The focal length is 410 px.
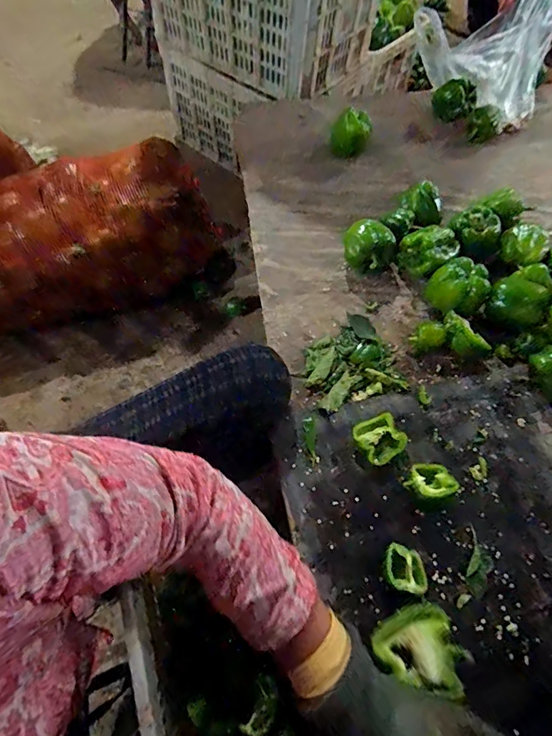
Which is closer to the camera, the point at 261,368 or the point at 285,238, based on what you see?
the point at 261,368

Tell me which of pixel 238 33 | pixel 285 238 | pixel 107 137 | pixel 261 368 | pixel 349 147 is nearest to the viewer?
pixel 261 368

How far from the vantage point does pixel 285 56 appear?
3.052 ft

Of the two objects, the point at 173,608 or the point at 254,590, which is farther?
the point at 173,608

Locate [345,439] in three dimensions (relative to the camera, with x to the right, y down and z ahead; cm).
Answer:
(8.9, 9.1, 51.6)

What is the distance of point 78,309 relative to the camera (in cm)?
92.3

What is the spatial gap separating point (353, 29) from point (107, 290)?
866 millimetres

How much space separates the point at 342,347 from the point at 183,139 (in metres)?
1.112

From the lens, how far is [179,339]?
100.3 cm

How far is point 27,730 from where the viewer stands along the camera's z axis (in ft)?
0.707

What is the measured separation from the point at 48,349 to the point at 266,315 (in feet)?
1.926

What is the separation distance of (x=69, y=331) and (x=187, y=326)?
0.267 meters

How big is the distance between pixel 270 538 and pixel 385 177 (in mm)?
713

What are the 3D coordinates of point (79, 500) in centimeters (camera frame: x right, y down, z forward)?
(-10.4, 7.0, 21.5)

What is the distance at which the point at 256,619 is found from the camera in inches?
12.18

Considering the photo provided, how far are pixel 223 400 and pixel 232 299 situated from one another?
0.629 m

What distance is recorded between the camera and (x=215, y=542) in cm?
29.9

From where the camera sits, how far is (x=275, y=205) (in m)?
0.750

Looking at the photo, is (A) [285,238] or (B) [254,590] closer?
(B) [254,590]

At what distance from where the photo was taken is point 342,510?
1.560 ft

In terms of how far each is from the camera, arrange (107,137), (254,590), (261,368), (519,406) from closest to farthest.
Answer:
(254,590) → (261,368) → (519,406) → (107,137)

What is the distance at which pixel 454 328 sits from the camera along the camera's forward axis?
57.4 cm

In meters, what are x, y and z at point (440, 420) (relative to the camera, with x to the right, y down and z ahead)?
(0.216, 0.069, 0.531)
